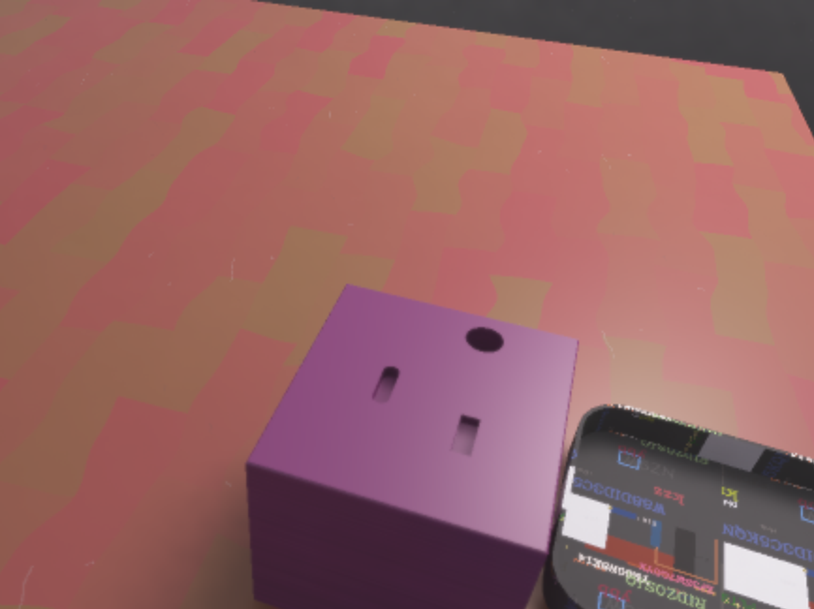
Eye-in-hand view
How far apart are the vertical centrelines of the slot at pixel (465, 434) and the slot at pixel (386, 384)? about 1.0 in
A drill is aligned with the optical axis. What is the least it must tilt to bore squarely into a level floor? about 52°
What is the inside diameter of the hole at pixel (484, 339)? about 0.4 in
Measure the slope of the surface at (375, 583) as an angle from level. about 90°
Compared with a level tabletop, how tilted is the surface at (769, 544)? about 0°
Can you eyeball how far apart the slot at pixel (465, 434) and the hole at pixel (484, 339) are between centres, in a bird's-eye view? about 1.5 in
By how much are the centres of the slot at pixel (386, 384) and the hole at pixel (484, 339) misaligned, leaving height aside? about 1.4 in
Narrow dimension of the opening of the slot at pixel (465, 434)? about 0.2 in
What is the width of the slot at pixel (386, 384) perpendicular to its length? about 0.2 in
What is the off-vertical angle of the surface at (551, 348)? about 90°
